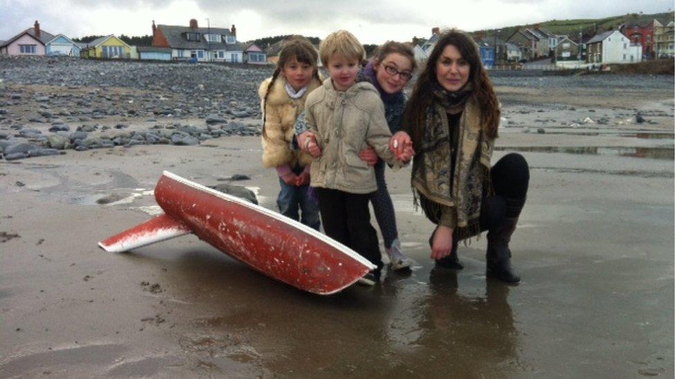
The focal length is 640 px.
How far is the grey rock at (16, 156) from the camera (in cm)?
739.8
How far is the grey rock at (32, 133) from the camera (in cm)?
1003.9
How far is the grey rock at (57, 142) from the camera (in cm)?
846.9
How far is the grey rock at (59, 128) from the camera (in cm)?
1096.1
